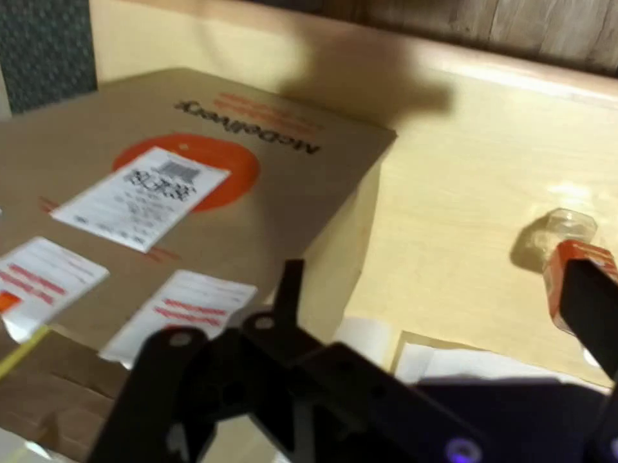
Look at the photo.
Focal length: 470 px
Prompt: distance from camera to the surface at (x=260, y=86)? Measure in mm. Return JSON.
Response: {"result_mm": 595}

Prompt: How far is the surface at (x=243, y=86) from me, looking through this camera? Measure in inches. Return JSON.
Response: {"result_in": 23.5}

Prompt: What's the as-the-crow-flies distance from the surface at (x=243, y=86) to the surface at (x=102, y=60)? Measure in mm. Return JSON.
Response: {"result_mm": 202}

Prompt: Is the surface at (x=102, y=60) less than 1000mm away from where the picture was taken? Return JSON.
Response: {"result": true}

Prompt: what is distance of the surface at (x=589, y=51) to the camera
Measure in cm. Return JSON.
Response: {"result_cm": 110.7}

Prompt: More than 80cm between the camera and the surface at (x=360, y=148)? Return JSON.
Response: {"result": false}

